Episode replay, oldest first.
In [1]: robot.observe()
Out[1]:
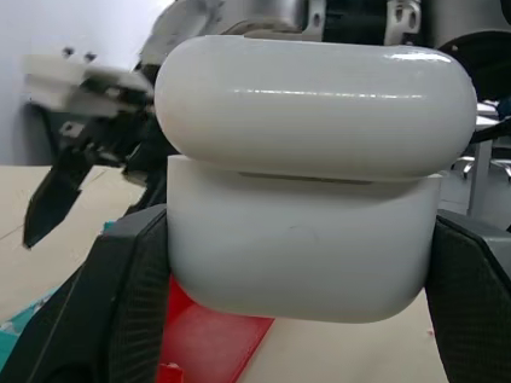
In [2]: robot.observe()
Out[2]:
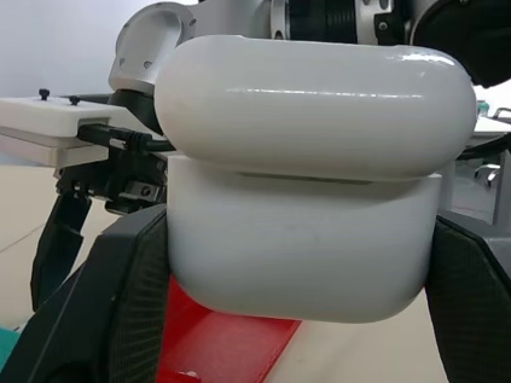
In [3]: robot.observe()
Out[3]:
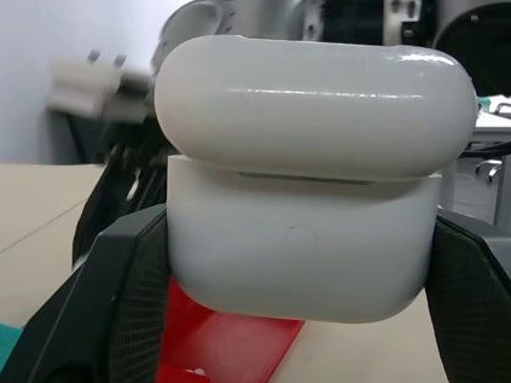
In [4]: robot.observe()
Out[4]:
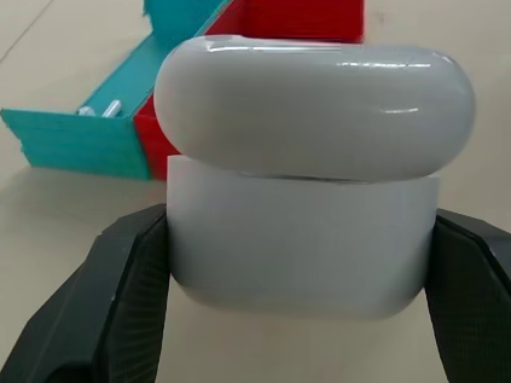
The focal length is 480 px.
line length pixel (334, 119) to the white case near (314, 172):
0.01 m
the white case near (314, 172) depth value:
0.08 m
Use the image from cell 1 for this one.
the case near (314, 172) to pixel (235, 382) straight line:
0.18 m
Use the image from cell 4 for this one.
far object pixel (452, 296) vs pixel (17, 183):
pixel (17, 183)
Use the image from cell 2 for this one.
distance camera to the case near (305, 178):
0.08 m
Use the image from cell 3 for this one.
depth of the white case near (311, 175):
0.08 m
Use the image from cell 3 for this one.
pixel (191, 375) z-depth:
0.18 m
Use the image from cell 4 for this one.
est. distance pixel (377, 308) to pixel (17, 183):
0.21 m
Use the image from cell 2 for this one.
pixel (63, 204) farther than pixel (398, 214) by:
0.17 m
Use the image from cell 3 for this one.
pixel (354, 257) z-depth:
0.08 m
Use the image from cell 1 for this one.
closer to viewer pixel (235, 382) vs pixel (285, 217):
pixel (285, 217)
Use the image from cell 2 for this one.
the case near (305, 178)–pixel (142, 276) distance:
0.03 m
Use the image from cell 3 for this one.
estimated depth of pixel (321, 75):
0.08 m
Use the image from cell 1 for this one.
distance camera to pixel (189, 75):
0.08 m
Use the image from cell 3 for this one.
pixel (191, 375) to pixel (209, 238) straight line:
0.11 m
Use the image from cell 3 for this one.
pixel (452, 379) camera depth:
0.08 m
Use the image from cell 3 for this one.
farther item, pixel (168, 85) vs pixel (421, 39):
pixel (421, 39)
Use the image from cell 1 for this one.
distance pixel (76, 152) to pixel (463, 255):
0.22 m
